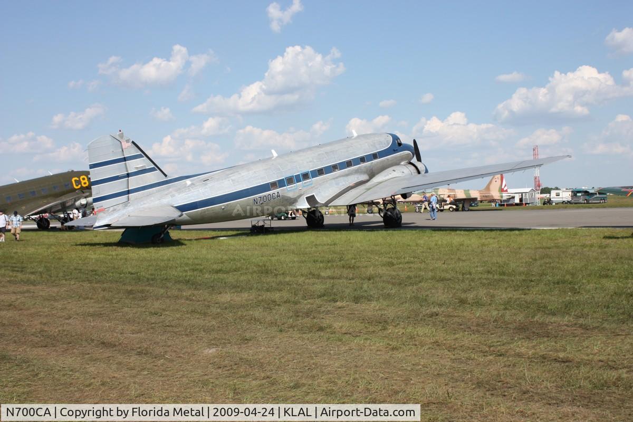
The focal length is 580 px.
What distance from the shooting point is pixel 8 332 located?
8.83 meters

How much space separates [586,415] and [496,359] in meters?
1.71

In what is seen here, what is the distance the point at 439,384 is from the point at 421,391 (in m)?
0.29

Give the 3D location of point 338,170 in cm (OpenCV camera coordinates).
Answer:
(118, -213, 3064)

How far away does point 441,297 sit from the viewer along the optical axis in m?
10.9

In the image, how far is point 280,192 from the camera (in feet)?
90.5

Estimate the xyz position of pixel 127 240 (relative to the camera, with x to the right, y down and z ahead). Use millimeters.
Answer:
(-7763, 1202, 23812)

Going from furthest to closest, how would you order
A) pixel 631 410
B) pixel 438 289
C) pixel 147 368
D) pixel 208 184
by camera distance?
pixel 208 184 > pixel 438 289 > pixel 147 368 > pixel 631 410

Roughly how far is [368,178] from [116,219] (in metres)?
14.9

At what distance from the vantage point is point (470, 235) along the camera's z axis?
23.8 m

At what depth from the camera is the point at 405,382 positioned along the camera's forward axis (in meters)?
6.23

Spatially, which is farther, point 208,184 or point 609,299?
point 208,184

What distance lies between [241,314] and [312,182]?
777 inches

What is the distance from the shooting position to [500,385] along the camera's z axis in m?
6.03

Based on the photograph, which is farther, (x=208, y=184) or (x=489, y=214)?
(x=489, y=214)

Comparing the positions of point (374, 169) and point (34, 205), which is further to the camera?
point (34, 205)

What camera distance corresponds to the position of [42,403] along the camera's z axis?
18.9 feet

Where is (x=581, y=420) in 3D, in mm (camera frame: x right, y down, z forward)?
(2330, 1847, 5109)

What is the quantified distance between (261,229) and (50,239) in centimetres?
1128

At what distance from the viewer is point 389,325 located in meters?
8.82

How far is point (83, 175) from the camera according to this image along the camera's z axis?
4422cm

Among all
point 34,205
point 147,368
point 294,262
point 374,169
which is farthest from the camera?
point 34,205

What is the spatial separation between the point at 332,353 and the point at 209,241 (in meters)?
18.3
